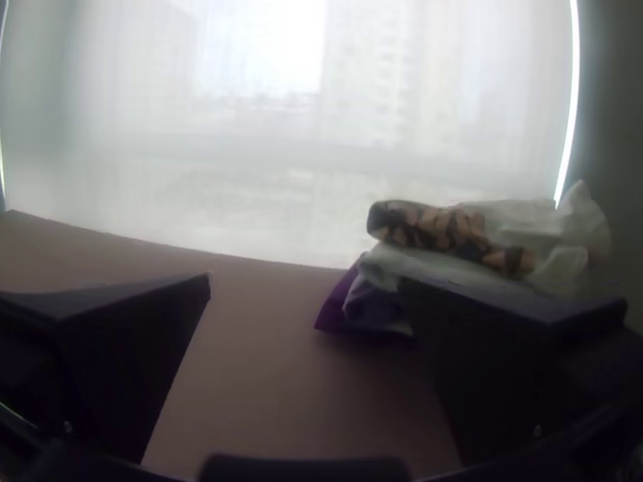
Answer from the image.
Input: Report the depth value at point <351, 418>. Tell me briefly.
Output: 27.9 centimetres or so.
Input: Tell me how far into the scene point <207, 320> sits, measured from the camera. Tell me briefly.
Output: The depth is 38.7 centimetres.
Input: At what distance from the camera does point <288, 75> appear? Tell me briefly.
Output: About 59.3 centimetres from the camera.
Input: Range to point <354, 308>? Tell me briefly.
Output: The camera is 32.0 centimetres from point <354, 308>.
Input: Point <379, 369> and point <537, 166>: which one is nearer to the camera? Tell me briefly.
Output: Point <379, 369> is nearer.
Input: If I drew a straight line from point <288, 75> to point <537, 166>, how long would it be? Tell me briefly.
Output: About 64.6 centimetres.
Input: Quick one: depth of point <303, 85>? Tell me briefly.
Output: About 60.3 centimetres.
